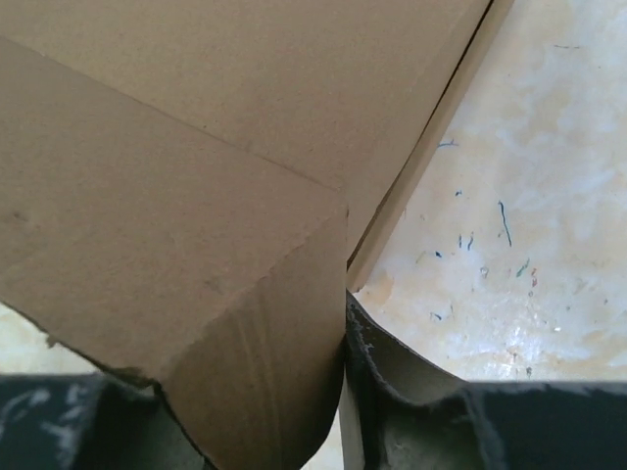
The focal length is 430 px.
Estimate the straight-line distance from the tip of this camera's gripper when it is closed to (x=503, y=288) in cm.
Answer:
13.1

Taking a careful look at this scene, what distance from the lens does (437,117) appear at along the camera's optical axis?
237 millimetres

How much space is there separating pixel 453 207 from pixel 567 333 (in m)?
0.09

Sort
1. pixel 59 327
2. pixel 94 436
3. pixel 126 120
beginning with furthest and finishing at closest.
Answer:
pixel 126 120
pixel 59 327
pixel 94 436

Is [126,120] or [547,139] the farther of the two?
[547,139]

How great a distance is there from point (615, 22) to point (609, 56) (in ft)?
0.06

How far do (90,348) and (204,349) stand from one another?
1.7 centimetres

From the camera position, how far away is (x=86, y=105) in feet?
0.33

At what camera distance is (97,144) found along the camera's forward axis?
9.1 centimetres

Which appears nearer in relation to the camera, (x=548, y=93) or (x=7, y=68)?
(x=7, y=68)

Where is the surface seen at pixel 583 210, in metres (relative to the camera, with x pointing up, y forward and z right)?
(0.013, 0.219, 0.141)

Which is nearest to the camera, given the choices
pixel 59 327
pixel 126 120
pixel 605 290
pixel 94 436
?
pixel 94 436

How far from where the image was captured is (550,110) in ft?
0.74

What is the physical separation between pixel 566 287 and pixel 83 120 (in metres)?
0.23

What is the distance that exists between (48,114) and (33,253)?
39mm

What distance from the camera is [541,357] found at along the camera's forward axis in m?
0.22

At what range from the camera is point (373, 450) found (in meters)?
0.06

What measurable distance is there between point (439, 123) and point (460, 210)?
0.05 meters

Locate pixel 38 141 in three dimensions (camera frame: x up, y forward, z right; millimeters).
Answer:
(20, 91, -59)

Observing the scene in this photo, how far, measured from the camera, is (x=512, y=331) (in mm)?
223

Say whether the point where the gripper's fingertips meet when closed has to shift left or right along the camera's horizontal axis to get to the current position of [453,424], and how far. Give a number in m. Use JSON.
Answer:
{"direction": "right", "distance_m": 0.016}

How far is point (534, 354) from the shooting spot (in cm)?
22.0

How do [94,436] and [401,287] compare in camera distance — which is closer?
[94,436]

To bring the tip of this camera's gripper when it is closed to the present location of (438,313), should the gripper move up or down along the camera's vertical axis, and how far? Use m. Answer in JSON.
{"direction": "down", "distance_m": 0.022}

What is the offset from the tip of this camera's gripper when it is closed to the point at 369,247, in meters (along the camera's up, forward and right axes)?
(0.015, 0.088, 0.035)

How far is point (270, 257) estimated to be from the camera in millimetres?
78

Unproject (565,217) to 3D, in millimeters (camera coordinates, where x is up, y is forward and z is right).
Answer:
(9, 221, 133)
